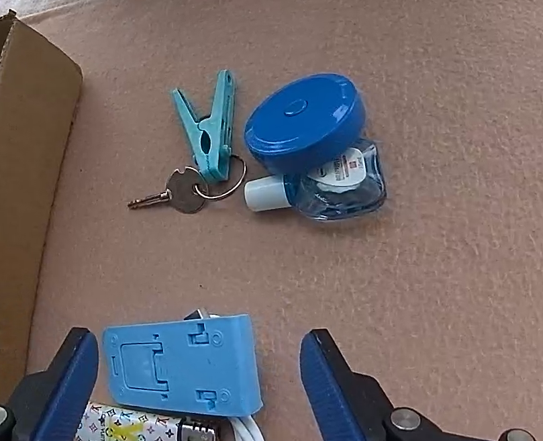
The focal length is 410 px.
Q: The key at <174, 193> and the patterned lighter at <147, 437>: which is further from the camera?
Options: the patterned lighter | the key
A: the key
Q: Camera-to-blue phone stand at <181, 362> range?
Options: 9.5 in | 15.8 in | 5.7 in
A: 5.7 in
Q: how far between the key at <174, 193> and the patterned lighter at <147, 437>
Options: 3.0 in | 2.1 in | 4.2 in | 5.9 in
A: 4.2 in
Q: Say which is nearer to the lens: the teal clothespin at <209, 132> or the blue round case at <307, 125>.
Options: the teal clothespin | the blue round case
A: the blue round case
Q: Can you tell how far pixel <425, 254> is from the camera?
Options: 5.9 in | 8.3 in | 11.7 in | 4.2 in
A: 5.9 in
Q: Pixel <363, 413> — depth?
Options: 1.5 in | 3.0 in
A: 3.0 in
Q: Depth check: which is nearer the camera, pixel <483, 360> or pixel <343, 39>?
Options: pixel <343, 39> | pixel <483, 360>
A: pixel <483, 360>
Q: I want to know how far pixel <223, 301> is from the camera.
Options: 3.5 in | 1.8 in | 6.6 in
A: 6.6 in
